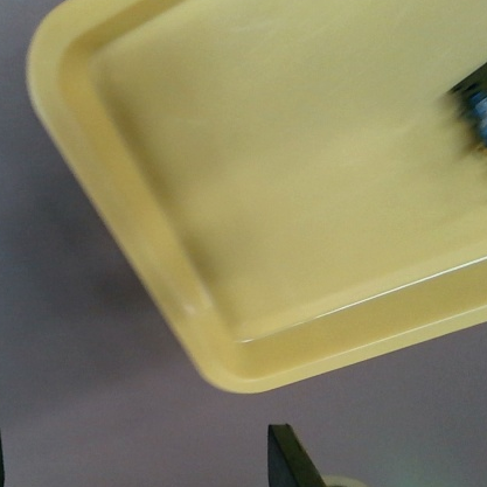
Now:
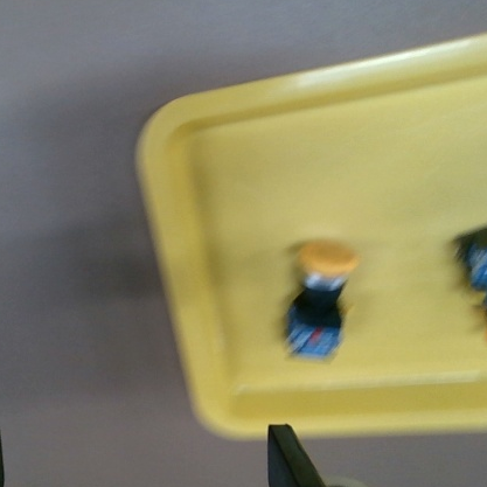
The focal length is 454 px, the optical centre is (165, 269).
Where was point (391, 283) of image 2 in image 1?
[386, 168]
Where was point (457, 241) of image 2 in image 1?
[455, 90]
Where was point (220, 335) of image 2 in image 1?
[206, 288]
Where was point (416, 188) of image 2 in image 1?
[386, 39]
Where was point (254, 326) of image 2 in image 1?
[241, 266]
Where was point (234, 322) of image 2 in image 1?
[218, 269]
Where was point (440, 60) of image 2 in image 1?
out of view
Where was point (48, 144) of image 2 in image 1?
out of view
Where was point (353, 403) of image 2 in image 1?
[378, 319]
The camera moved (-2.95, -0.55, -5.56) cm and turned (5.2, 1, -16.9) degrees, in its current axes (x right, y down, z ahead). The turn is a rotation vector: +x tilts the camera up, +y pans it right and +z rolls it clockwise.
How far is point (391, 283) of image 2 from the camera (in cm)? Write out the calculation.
In image 1: (386, 168)
Lens distortion: small
Corrected for the turn = (386, 168) rotated by (-5.2, -1, 16.9) degrees = (388, 276)
Disparity in y = 276 - 283 = -7 px, too small to triangulate
Depth by eye ≈ 31.9 cm
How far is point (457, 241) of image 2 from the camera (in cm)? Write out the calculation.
In image 1: (455, 90)
Lens distortion: small
Corrected for the turn = (455, 90) rotated by (-5.2, -1, 16.9) degrees = (470, 224)
Disparity in y = 224 - 241 = -17 px
Pixels from centre = 224 - 269 = -45 px
Depth = (focal length * move down - pixels from centre * move ahead) / disparity = (454 * (-0.55) - (-45) * (-5.56)) / (-17) = (-249.7 - 250.2) / (-17) = -499.9 / (-17) = 29.4 cm
